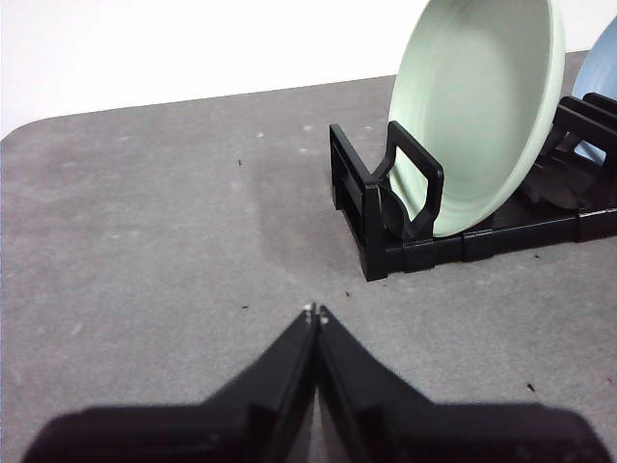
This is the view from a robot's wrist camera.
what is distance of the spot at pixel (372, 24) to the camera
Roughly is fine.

71 cm

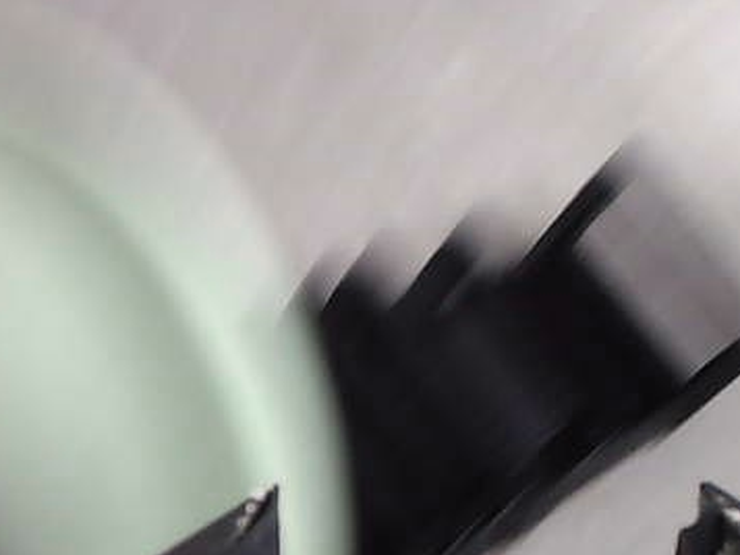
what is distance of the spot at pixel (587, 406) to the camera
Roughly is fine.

36 cm

